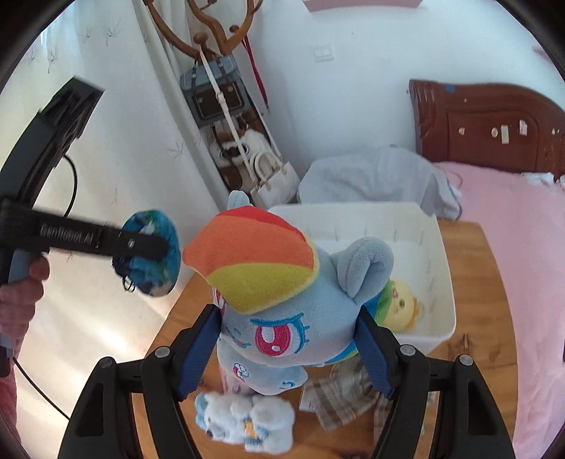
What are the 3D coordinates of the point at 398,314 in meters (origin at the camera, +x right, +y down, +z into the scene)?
(0.138, 0.081, 0.233)

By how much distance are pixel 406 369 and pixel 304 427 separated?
0.23 meters

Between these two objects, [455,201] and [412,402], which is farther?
[455,201]

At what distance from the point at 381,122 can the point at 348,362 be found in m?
0.94

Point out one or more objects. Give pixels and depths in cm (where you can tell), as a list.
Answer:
- yellow plush doll (403,305): 23.6 cm
- rainbow mane (282,296): 9.0 cm
- white plastic bin (441,282): 22.8 cm
- blue patterned fabric pouch (154,265)
- round wooden table (473,300)

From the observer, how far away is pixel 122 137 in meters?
0.31

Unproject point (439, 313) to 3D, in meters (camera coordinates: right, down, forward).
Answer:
(0.195, 0.082, 0.218)

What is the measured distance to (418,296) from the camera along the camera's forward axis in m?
0.28

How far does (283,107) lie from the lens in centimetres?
83.3

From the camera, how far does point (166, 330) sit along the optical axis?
37.3 centimetres

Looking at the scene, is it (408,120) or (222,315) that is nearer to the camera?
(222,315)

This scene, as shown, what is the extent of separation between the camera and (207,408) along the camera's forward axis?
0.20m

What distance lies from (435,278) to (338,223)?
0.20 metres

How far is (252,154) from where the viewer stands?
2.273ft

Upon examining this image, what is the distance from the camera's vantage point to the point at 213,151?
28.37 inches

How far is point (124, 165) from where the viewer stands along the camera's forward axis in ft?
1.08

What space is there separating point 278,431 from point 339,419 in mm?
70

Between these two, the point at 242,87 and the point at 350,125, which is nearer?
the point at 242,87
